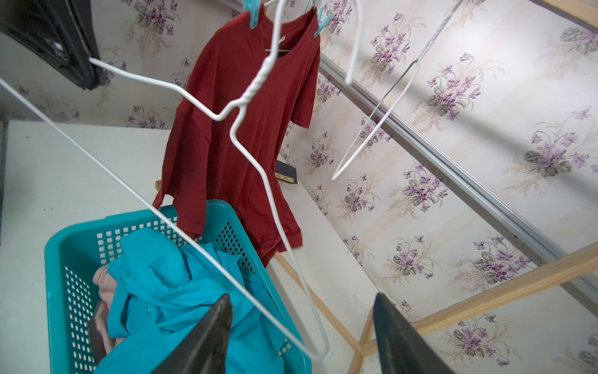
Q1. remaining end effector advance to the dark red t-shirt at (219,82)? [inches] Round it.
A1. About 10 inches.

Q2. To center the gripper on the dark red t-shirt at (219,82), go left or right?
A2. Left, judging by the image.

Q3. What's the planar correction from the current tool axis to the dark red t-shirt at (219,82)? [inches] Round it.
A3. Move 5 inches to the left and 3 inches up.

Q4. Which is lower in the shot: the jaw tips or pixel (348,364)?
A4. In the shot, pixel (348,364) appears lower than the jaw tips.

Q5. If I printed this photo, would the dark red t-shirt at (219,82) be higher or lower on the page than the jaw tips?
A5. The dark red t-shirt at (219,82) is higher in the photo.

